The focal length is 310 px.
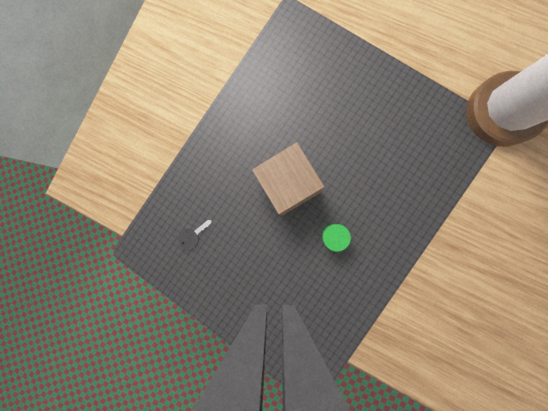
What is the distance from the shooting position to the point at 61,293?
117.9cm

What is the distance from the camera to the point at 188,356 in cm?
111.6

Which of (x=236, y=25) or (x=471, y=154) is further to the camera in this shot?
(x=236, y=25)

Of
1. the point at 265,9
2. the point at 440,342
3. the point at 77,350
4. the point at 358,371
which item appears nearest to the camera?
the point at 440,342

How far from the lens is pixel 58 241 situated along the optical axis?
119.1 cm

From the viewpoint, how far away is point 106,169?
17.29 inches

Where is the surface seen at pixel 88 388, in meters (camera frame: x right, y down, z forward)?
(-0.695, 0.686, 1.147)

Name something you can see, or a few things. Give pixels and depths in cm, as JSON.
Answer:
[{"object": "cube", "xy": [288, 179], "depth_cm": 35.1}, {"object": "cap", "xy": [336, 237], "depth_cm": 37.7}, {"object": "key", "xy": [191, 236], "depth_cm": 41.7}]

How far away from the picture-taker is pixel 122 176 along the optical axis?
1.431ft

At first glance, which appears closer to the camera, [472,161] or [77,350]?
[472,161]

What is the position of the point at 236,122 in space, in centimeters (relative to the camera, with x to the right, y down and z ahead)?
(-5.2, -11.5, 42.3)

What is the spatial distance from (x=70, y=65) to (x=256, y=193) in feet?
1.634

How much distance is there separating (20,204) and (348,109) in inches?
54.10

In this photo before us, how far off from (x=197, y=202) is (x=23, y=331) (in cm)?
125.5

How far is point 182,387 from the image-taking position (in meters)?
1.112

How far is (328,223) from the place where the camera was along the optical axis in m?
0.403

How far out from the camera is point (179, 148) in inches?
16.93

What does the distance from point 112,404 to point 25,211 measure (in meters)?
0.818
